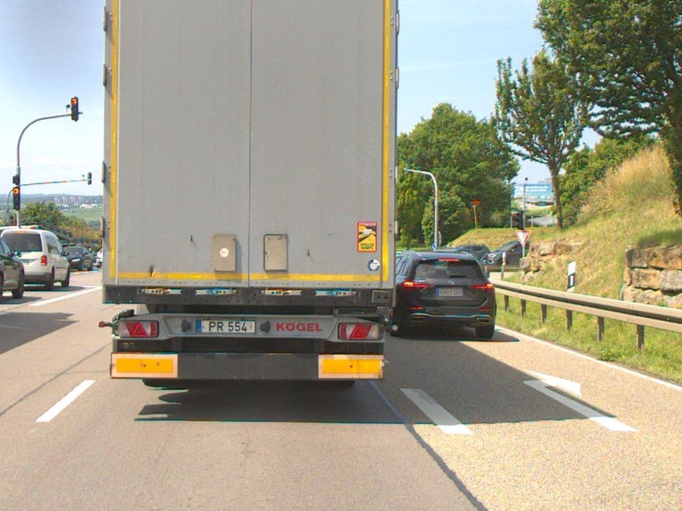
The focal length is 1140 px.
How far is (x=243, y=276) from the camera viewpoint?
31.5 ft

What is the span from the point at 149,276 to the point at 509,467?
3351mm

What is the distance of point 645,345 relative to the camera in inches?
692

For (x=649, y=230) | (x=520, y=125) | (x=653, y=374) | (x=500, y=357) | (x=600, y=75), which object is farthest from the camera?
(x=520, y=125)

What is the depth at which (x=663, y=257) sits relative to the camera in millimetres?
23138

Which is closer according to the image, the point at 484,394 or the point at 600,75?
the point at 484,394

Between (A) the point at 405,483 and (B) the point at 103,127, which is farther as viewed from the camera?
(B) the point at 103,127

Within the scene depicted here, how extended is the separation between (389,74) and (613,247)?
20.9m

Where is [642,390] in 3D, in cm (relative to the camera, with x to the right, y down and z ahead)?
(335, 144, 1298)

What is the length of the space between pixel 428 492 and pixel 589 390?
234 inches

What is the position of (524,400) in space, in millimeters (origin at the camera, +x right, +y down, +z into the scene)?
(1880, 1420, 11894)

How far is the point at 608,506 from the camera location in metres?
6.98

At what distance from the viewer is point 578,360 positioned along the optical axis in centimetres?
1634

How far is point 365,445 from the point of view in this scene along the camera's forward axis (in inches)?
353

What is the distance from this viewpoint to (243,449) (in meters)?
8.54

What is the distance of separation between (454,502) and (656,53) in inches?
678

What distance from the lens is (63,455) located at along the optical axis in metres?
8.30

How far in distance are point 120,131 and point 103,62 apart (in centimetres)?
59

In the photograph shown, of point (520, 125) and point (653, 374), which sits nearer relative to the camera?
point (653, 374)

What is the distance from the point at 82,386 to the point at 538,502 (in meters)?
6.30

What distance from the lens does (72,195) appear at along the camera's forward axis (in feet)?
31.3

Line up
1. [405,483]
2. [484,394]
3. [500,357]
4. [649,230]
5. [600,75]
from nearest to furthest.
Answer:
[405,483]
[484,394]
[500,357]
[600,75]
[649,230]

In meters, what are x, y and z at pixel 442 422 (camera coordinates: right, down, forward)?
(0.88, 1.40, 10.11)
